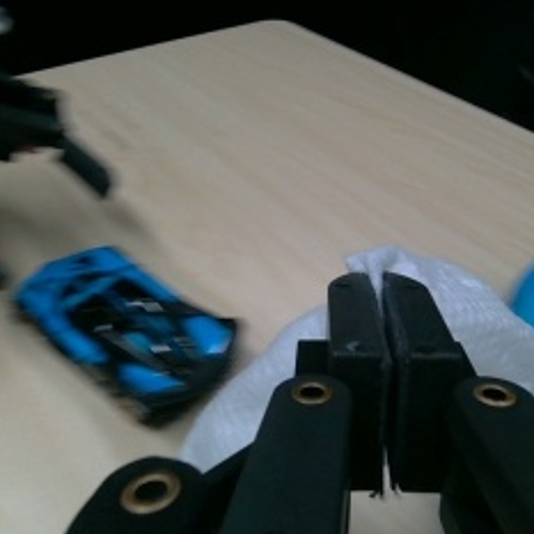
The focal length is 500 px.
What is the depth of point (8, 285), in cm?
31.6
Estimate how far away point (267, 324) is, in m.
0.31
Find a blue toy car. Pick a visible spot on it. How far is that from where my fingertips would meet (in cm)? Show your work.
Where the fingertips would meet: at (361, 304), depth ≈ 11.2 cm
Blue toy car: at (145, 342), depth ≈ 26.4 cm
Forward = object depth - fingertip depth = 26.4 - 11.2 = 15.2 cm
Right of the fingertips ≈ -10.3 cm
Down from the fingertips ≈ 2.9 cm
Total distance = √(forward² + right² + down²) = √(15.2² + (-10.3)² + 2.9²) = 18.6 cm
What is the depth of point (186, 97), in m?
0.52
